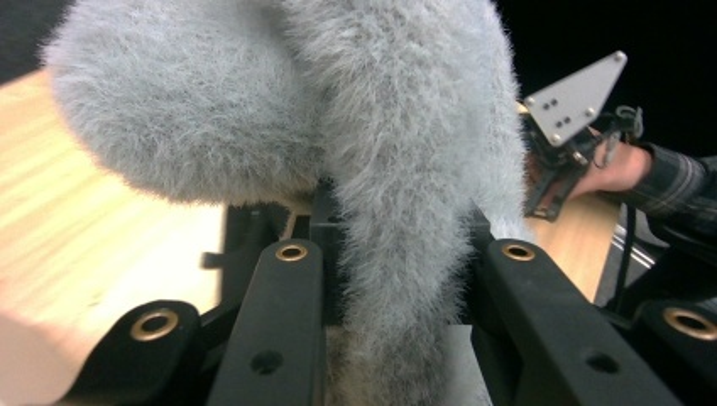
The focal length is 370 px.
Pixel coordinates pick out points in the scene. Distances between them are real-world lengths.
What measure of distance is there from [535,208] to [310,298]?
35.3 cm

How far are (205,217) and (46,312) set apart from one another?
133mm

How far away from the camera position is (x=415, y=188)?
0.081 metres

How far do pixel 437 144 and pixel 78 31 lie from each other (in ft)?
0.300

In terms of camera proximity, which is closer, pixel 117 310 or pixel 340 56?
pixel 340 56

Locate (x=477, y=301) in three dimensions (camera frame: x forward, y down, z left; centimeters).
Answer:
(8.3, 2.2, -2.7)

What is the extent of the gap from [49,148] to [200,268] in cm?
19.1

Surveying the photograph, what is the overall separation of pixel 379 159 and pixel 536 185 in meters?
0.333

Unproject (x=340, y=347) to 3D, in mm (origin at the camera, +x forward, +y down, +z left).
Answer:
(86, 34, 4)

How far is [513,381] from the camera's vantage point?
65 millimetres

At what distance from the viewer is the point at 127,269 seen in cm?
30.1

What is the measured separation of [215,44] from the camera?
0.093 meters

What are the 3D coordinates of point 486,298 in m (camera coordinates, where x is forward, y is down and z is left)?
(0.078, 0.020, -0.027)

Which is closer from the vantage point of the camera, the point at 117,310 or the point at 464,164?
the point at 464,164

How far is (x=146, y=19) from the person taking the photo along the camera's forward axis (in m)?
0.091

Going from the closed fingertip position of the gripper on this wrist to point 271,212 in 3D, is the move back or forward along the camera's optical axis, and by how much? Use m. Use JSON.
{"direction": "forward", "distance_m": 0.222}

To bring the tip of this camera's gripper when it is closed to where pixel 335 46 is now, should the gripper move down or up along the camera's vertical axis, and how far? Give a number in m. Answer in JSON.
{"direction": "up", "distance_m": 0.037}

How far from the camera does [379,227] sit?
8.1 cm

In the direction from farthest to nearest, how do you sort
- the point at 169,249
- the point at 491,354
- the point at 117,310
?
the point at 169,249 → the point at 117,310 → the point at 491,354

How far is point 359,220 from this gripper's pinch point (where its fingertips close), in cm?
3.1

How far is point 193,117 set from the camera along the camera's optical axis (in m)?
0.091

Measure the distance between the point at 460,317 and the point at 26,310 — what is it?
33.3cm

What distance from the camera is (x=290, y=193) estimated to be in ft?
0.343

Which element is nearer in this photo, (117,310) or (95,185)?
(117,310)

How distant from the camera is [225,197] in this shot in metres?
0.101

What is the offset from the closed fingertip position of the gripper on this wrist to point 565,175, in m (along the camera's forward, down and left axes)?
(0.242, -0.029, -0.190)

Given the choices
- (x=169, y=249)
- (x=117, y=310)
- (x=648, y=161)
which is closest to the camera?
(x=117, y=310)
